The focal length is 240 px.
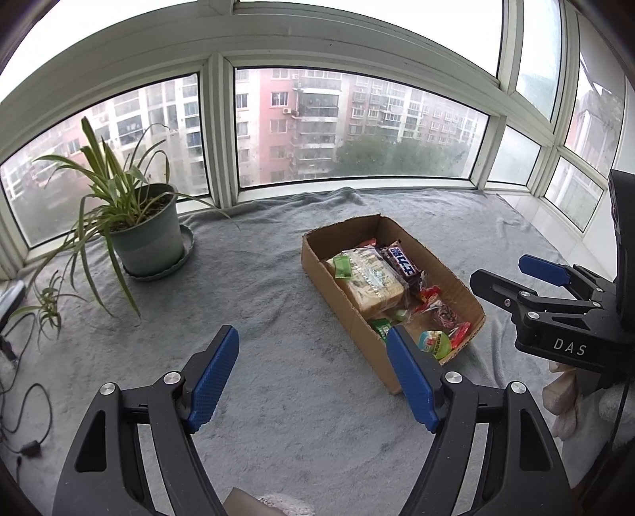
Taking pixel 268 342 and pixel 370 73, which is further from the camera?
pixel 370 73

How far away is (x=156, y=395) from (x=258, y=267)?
336 millimetres

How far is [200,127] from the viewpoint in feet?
1.299

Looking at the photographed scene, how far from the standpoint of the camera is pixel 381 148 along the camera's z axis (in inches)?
23.10

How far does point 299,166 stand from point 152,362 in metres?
0.503

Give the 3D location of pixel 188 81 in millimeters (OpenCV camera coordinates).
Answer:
(-237, -347, 322)

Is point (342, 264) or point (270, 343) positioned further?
point (342, 264)

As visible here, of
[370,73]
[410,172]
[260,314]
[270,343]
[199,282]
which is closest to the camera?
[270,343]

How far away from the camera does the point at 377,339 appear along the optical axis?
243 millimetres

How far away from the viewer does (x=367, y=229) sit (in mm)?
426

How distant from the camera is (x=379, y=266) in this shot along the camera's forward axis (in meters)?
0.340

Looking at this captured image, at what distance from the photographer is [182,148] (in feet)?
1.369

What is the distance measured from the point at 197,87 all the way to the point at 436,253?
0.579 meters

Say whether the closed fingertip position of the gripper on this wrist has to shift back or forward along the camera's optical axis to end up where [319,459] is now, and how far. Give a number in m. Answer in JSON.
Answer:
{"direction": "forward", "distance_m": 0.065}

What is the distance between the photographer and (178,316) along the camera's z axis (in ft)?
1.015

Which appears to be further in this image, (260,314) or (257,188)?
(257,188)

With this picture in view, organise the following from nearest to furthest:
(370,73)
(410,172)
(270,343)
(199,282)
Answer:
(270,343) → (199,282) → (370,73) → (410,172)

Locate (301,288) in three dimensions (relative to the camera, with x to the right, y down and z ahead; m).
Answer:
(-0.018, 0.037, 0.368)

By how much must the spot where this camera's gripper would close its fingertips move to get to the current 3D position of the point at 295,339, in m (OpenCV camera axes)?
(-0.022, 0.063, 0.174)

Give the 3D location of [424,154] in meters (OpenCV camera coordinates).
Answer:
(0.345, -0.336, 0.644)

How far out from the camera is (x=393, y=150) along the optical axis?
60.1cm

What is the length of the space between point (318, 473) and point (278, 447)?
52 mm

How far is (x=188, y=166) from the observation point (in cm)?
44.9

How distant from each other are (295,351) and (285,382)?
4.3 centimetres

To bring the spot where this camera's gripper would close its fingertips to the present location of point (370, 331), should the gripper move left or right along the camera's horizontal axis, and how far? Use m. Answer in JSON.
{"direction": "right", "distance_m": 0.062}

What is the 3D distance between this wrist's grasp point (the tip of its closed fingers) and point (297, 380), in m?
0.169

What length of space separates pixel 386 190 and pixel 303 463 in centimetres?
63.8
